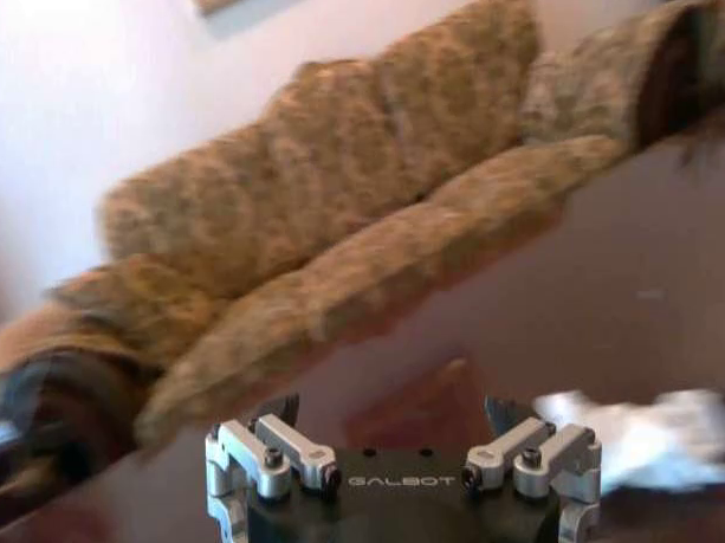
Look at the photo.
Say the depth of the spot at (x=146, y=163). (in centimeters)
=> 181 centimeters
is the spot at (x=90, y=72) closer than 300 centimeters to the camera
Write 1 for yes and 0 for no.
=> 1
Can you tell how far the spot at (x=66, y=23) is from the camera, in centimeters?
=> 169 centimeters
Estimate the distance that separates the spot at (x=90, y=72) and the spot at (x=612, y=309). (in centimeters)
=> 210 centimeters
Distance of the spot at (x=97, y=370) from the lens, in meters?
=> 1.08 meters
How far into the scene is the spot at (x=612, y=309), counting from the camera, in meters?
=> 0.43 meters
